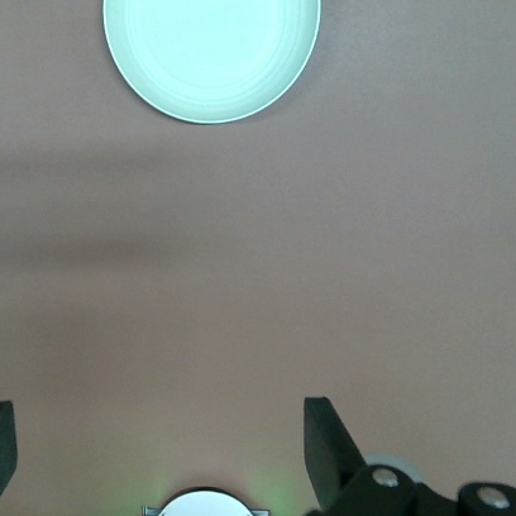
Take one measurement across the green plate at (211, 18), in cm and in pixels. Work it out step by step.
Real span: about 22.5 cm
Edges: (104, 24), (319, 24)
Span in pixels = 319 - 104 = 215 px
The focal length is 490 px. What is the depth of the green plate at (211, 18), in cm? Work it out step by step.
Depth = focal length * real span / span in pixels = 490 * 22.5 / 215 = 51.3 cm
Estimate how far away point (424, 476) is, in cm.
68.4
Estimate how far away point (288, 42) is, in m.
0.521
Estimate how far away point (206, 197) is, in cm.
58.2
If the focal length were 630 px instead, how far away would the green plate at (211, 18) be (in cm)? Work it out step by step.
Depth = focal length * real span / span in pixels = 630 * 22.5 / 215 = 65.9 cm
